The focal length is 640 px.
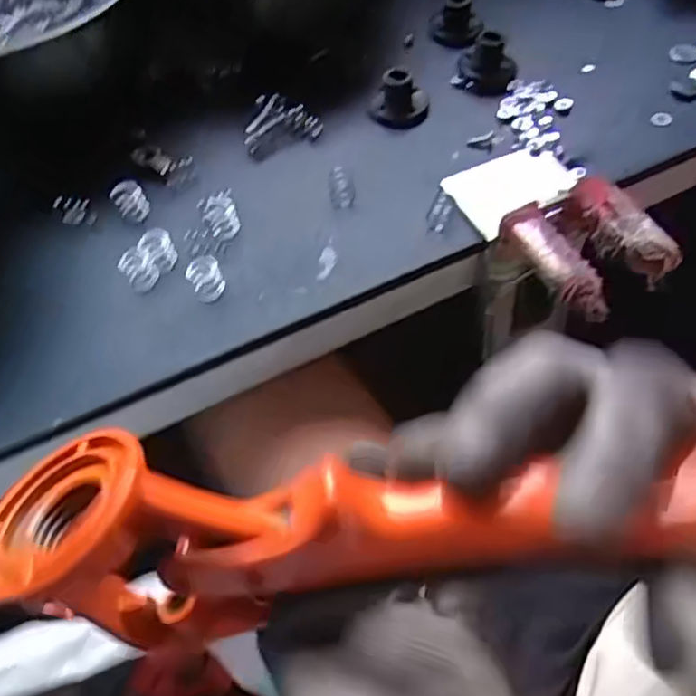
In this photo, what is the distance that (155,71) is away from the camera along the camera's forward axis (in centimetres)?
45.2

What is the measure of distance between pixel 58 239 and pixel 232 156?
12.2 centimetres

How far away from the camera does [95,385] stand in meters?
0.362

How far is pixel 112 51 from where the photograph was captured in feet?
1.413

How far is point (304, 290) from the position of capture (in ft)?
1.239

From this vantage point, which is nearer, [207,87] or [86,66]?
[86,66]

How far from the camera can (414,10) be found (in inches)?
20.70

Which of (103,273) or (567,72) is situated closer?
(103,273)

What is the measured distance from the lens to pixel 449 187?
41.2cm

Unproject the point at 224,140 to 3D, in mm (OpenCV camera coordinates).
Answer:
(-83, -142, 448)

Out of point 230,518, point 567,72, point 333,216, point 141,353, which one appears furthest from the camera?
point 567,72

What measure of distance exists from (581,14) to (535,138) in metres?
0.161

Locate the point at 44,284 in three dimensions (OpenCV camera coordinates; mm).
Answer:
(-183, -39, 404)

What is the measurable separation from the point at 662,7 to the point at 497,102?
0.184 m

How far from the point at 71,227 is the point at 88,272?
0.036m

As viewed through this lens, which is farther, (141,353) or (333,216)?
(333,216)

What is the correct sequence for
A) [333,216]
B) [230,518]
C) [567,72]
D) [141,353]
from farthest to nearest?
1. [567,72]
2. [333,216]
3. [141,353]
4. [230,518]

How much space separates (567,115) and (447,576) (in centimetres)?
37.0

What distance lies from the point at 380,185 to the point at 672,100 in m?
0.221

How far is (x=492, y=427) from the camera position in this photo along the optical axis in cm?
16.0

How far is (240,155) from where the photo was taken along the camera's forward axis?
1.443 ft

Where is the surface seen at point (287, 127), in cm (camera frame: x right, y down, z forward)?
(-4.1, -15.3, 45.1)

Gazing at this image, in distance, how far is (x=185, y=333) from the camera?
1.209ft
